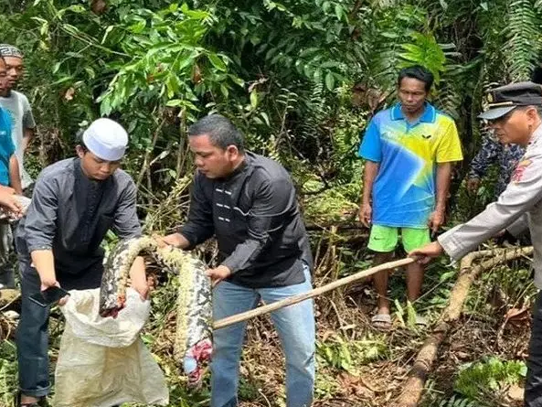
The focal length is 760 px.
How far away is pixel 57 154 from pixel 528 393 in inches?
175

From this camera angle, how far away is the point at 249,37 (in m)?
6.24

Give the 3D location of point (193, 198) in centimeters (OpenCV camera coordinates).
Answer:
(-45, -3, 444)

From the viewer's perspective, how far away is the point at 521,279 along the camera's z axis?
616cm

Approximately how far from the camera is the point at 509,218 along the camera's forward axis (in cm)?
396

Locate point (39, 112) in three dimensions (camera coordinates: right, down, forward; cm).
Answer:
(-193, -76, 652)

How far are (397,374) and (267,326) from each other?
1.02m

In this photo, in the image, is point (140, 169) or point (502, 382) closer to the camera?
point (502, 382)

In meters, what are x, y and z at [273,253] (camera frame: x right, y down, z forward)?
(0.02, 0.28, 4.25)

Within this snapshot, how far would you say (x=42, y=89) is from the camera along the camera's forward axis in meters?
6.36

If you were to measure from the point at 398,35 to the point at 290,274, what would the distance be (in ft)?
9.57

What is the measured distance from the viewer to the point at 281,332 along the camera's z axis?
4.40 m

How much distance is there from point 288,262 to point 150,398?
3.44 feet

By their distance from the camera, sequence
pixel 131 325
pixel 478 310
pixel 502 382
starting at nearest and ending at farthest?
pixel 131 325, pixel 502 382, pixel 478 310

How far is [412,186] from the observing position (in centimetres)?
575

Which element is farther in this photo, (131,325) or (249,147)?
(249,147)

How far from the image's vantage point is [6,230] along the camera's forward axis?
532 centimetres

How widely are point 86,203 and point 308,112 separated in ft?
10.6

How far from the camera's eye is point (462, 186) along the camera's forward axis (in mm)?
7007

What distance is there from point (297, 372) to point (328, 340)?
115 centimetres

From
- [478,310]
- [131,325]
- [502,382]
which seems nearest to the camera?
[131,325]

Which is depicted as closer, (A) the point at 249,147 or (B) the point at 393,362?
(B) the point at 393,362

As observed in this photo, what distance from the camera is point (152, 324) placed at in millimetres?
5477
